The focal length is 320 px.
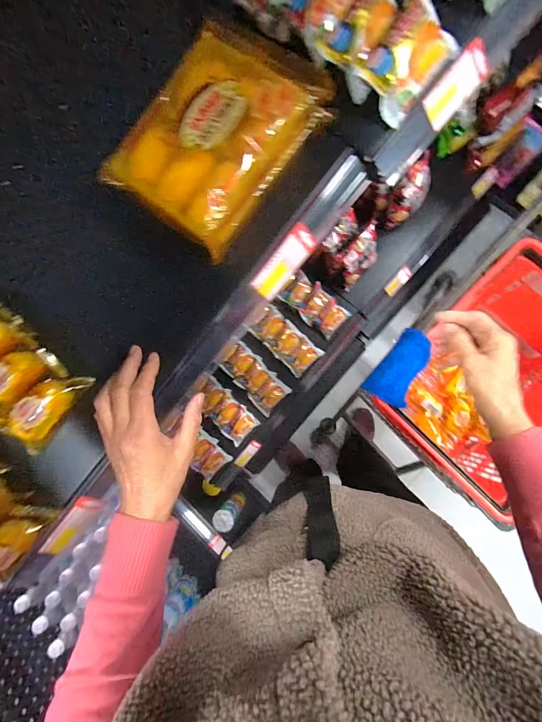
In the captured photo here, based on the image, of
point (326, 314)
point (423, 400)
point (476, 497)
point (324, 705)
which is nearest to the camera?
point (324, 705)

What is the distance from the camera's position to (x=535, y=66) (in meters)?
0.72

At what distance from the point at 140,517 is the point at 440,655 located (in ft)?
0.87

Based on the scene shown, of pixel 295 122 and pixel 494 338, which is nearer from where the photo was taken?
pixel 295 122

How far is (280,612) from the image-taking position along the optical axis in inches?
8.61

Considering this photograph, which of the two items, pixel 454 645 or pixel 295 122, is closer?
pixel 454 645

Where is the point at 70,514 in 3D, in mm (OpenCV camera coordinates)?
(-247, 190, 399)

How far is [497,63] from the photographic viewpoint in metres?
0.70

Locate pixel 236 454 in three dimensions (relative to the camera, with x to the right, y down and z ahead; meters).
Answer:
(-0.100, 0.270, 0.927)

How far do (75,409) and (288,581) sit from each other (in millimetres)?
322

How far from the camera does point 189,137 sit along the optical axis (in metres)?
0.30

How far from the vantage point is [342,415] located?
1.12 m

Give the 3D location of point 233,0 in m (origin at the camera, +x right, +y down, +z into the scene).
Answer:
(-0.042, -0.410, 0.367)

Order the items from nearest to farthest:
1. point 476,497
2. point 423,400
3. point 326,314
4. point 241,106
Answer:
point 241,106 → point 476,497 → point 423,400 → point 326,314

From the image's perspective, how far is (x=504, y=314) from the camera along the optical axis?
86.3cm

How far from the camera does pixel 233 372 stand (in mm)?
928

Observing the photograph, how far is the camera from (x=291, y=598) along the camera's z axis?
0.721ft

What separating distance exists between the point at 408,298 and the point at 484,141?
0.51 metres

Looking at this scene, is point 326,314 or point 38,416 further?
point 326,314

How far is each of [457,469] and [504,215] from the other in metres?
1.07

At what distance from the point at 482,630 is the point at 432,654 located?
4.0cm

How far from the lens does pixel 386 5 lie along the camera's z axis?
34.1cm

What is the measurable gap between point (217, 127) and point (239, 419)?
0.72 meters
